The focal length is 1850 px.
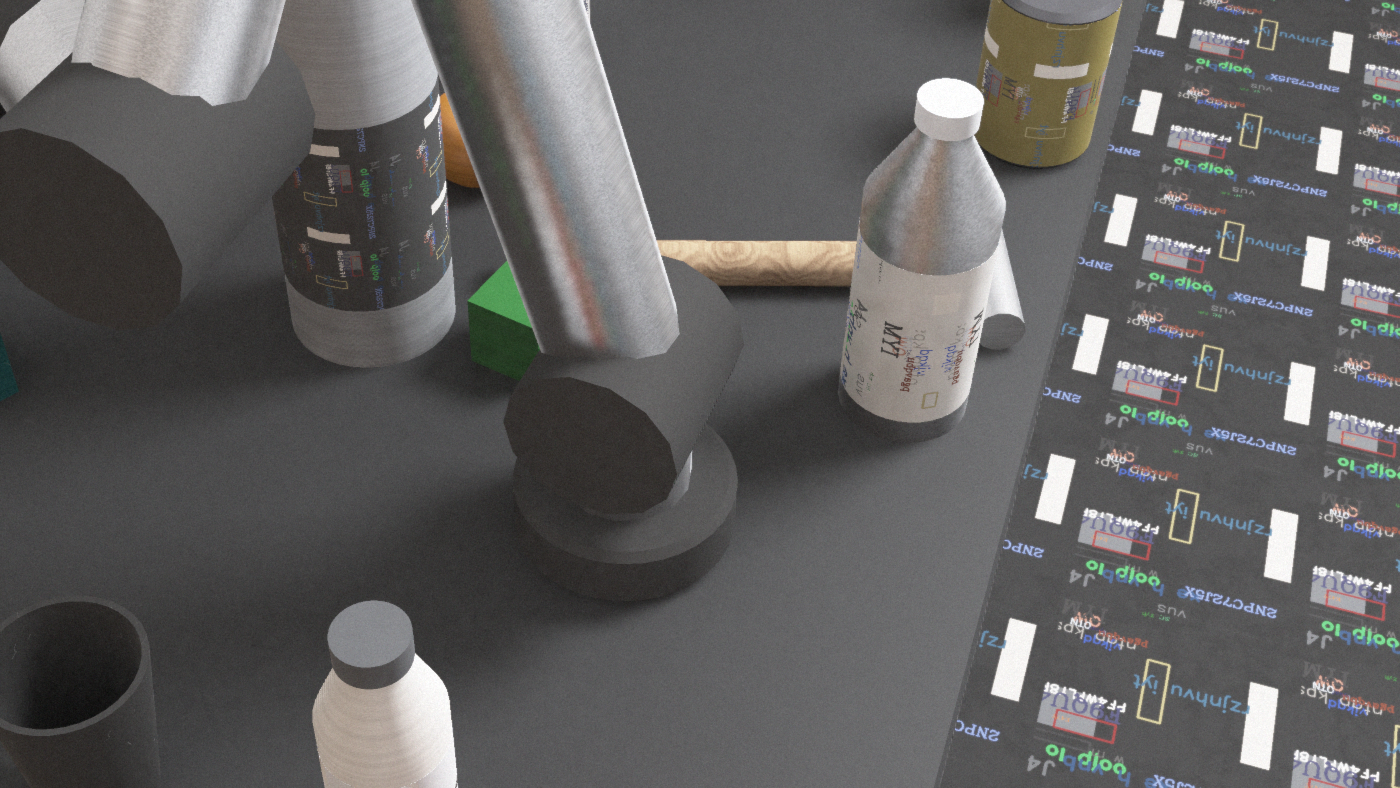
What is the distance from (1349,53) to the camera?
2649 millimetres

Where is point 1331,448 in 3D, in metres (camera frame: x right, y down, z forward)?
(0.714, 0.062, 2.089)

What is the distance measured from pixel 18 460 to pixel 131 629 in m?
0.217

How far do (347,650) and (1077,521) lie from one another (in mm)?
1444

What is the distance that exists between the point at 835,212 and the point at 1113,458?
107.2 cm

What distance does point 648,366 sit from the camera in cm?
79.5

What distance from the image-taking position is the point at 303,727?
0.813 meters

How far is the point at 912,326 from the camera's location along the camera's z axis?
2.929ft

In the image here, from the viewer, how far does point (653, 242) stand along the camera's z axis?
789mm

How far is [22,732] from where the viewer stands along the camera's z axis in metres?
0.701

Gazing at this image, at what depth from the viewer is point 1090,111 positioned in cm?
109.6

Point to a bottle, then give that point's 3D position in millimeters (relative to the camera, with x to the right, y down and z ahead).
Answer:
(922, 273), at (105, -57, 869)

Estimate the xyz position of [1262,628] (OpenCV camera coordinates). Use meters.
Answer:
(0.579, 0.241, 1.902)

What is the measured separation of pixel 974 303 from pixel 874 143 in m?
0.260

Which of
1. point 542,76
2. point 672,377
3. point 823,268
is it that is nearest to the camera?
point 542,76

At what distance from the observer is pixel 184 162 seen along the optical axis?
0.596 metres

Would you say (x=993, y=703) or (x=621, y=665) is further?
(x=993, y=703)
